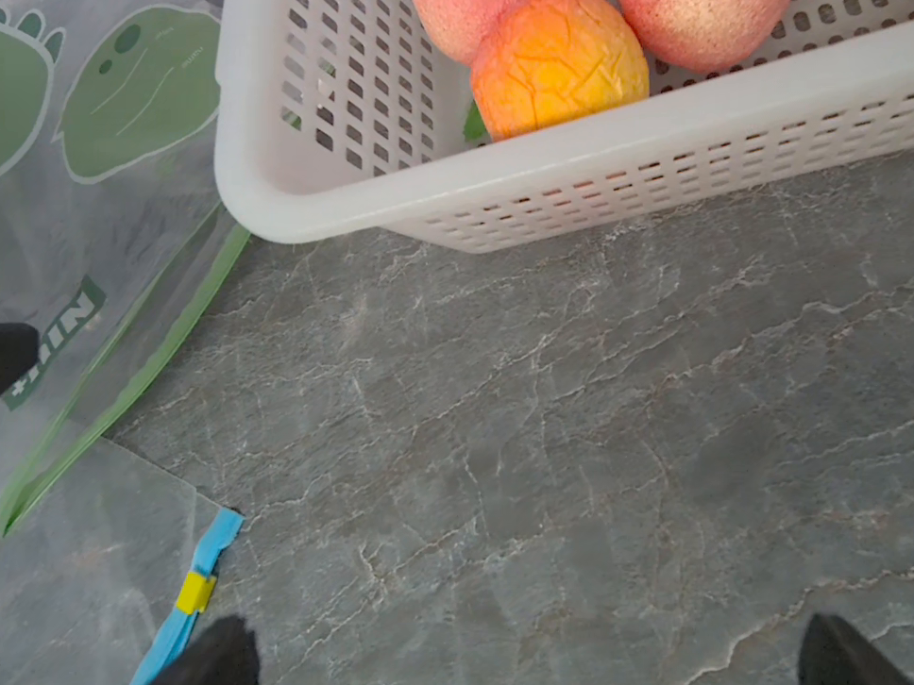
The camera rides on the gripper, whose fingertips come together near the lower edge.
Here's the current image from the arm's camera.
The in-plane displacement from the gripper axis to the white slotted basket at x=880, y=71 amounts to 8 cm to the right and 7 cm up.
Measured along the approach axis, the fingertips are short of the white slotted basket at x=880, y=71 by 8 cm.
